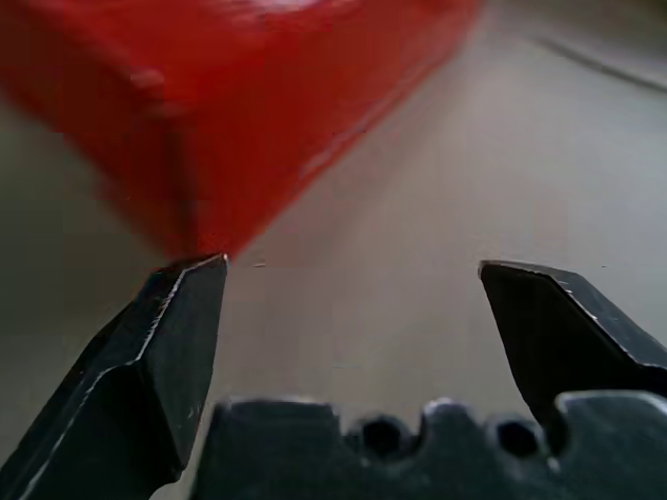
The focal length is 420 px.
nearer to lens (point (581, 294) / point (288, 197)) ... Point (581, 294).
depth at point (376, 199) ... 167 millimeters.
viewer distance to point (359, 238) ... 154 millimeters.
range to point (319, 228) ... 153 millimeters.
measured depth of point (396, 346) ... 131 millimeters.
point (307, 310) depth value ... 133 millimeters.
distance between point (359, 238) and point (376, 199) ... 22 millimeters.
